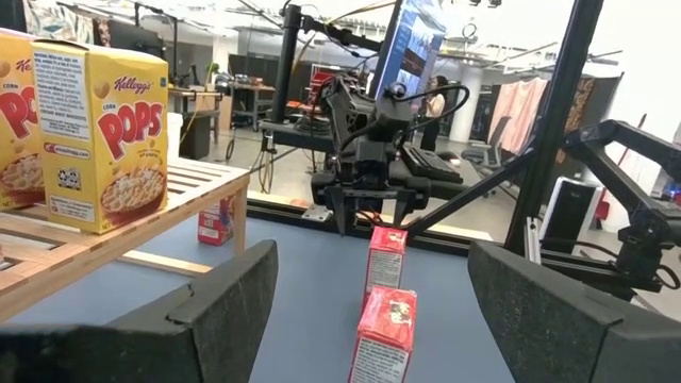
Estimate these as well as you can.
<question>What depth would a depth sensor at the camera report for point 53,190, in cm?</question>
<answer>23.5 cm</answer>
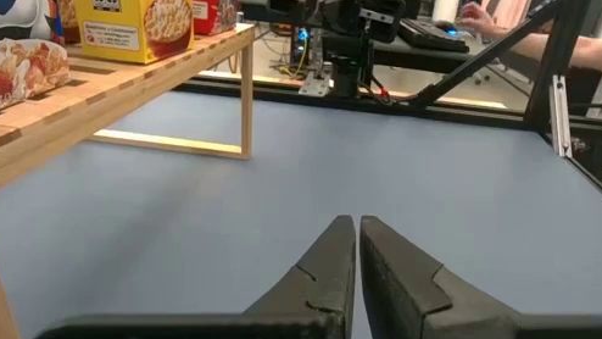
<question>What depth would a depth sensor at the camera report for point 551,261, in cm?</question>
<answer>37.9 cm</answer>
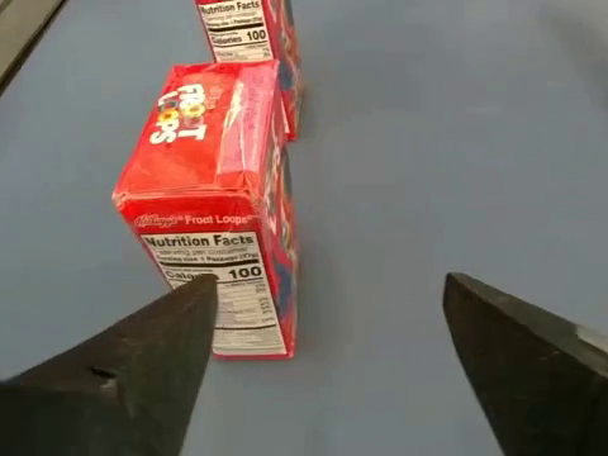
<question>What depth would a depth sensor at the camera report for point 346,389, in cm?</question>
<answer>19.9 cm</answer>
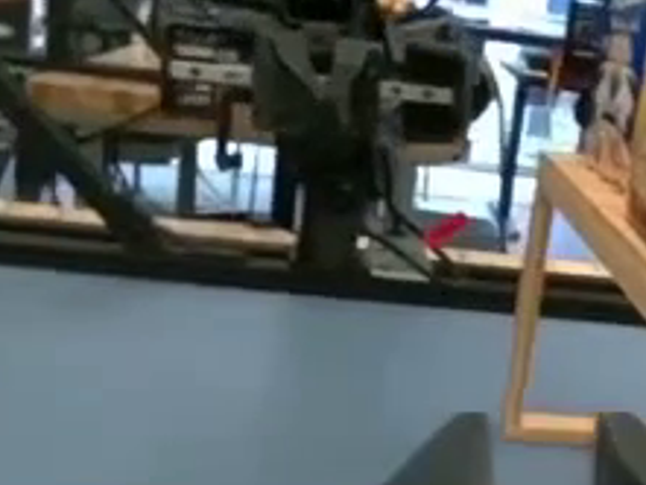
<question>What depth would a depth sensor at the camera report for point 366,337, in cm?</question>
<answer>68.7 cm</answer>
